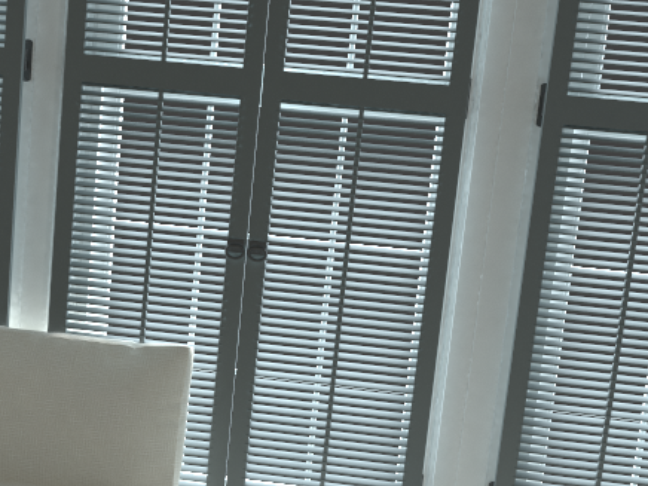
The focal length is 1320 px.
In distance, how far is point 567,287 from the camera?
2.86 m

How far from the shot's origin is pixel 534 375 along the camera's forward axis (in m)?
2.90

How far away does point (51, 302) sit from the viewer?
2903 millimetres

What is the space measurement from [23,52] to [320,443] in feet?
3.54

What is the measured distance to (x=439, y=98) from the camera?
280 centimetres

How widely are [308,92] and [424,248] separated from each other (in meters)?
0.41

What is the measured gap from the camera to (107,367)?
283cm

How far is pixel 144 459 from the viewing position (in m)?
2.80

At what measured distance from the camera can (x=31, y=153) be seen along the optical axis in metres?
2.91

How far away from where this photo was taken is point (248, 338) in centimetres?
290

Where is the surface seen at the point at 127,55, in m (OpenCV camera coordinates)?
(-0.43, -0.41, 2.89)

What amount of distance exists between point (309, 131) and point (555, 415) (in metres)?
0.81

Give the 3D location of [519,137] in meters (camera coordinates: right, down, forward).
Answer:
(0.41, -0.22, 2.86)

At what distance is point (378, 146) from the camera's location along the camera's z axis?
112 inches

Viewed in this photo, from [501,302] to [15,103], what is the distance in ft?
3.76

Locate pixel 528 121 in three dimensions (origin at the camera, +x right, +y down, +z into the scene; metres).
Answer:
(0.43, -0.26, 2.86)

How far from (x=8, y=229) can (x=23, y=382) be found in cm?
35

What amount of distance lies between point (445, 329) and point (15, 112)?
1.06 metres
